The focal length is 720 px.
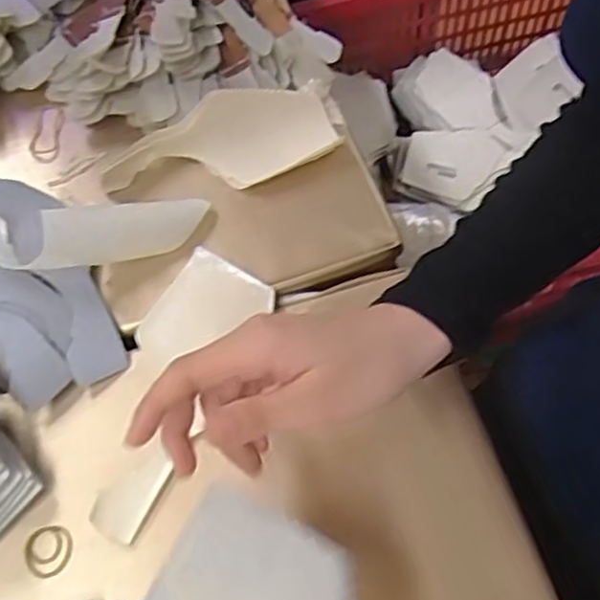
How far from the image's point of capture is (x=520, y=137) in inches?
34.93

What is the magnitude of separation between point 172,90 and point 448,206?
41.3cm

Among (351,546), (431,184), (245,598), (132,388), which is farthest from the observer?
(431,184)

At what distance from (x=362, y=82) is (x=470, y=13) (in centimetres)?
16.7

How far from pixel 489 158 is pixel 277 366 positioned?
0.604 m

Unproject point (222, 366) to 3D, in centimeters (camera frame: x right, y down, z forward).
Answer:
(-3.6, 3.0, 34.1)

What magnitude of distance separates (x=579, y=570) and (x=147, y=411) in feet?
0.874

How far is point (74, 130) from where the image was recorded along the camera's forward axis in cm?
54.9

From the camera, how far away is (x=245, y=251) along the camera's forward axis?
50.3 cm

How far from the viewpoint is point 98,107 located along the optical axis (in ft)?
1.746

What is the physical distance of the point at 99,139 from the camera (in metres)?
0.551

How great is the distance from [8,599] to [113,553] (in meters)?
0.061

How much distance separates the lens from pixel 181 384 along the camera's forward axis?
337mm

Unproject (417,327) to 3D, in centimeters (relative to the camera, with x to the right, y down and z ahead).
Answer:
(5.8, 1.3, 37.1)

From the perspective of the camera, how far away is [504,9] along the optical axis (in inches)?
36.44

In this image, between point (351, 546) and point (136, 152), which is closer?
point (351, 546)

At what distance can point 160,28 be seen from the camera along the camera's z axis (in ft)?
1.615

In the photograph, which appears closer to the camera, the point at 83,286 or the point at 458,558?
the point at 458,558

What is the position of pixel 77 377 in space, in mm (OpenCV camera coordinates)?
(-143, 49, 461)

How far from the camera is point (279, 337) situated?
0.351 meters

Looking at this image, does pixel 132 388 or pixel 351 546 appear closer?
pixel 351 546

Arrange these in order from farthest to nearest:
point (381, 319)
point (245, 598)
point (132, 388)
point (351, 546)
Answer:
point (132, 388), point (351, 546), point (381, 319), point (245, 598)

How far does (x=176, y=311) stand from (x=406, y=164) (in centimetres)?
45.7
